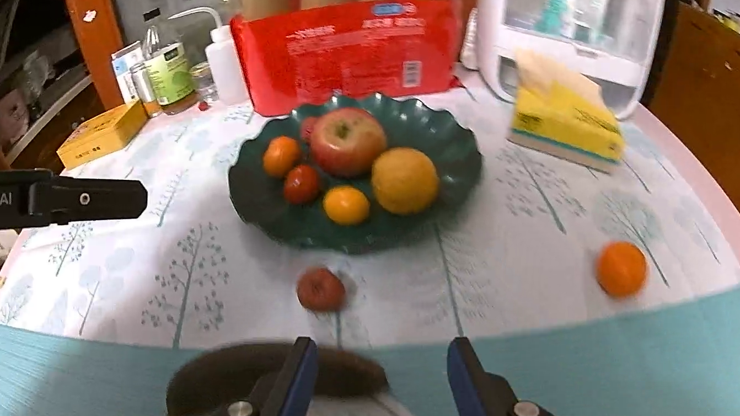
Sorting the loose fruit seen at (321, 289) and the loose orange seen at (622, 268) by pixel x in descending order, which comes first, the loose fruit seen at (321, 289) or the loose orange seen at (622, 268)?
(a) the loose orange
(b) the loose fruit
(a) the loose orange
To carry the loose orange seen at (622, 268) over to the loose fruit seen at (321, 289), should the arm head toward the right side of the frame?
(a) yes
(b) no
(b) no
